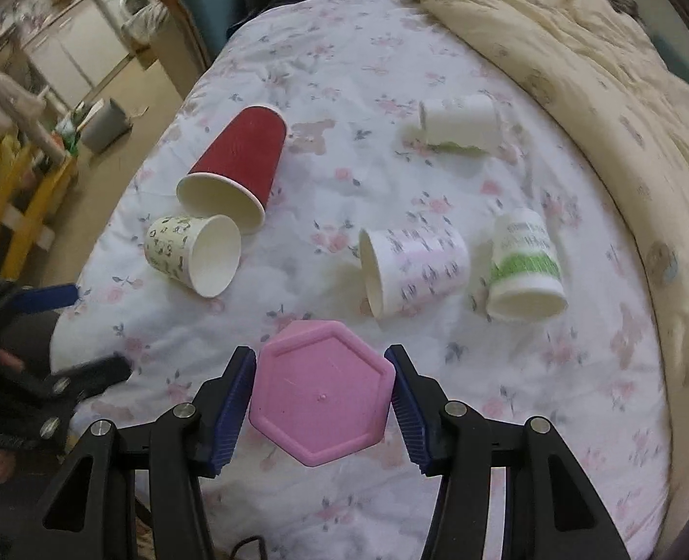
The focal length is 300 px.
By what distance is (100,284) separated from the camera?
243 millimetres

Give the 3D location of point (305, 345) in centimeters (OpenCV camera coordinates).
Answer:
(-1.4, 2.3, 10.5)

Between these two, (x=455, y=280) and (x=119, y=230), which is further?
(x=119, y=230)

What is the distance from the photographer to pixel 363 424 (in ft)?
0.324

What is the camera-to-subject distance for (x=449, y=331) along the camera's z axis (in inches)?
9.46

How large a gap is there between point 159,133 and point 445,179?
127.9cm

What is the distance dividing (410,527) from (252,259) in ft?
0.905

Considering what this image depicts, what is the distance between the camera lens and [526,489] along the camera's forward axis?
50mm

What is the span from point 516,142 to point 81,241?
1.419m

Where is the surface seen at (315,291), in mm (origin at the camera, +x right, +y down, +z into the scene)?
(-25, 10, 257)

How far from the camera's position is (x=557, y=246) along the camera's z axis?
0.252m

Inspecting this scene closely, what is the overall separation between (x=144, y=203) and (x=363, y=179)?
0.819 ft

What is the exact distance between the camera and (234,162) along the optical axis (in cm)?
22.1

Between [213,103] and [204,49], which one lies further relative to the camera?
[204,49]

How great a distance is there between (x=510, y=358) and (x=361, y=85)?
1.219 ft

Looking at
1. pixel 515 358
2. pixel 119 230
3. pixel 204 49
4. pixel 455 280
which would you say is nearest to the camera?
pixel 455 280

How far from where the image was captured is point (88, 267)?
250 millimetres

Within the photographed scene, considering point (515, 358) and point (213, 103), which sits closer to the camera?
point (515, 358)

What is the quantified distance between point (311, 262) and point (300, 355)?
167mm

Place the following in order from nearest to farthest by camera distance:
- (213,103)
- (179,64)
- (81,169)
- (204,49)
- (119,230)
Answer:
(119,230)
(213,103)
(204,49)
(179,64)
(81,169)

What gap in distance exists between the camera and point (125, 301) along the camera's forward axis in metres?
0.242

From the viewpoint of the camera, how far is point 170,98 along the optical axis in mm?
1102

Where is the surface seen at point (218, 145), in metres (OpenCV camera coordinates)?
(-0.110, -0.120, 0.230)
